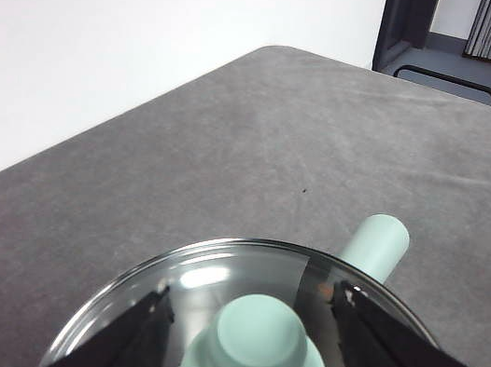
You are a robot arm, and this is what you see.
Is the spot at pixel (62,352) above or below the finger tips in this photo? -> below
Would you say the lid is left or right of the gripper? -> left
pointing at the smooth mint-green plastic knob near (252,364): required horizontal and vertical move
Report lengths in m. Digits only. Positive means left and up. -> (0.001, -0.019)
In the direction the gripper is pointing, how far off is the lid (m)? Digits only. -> 0.078
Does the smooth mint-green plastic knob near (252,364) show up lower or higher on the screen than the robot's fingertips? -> lower
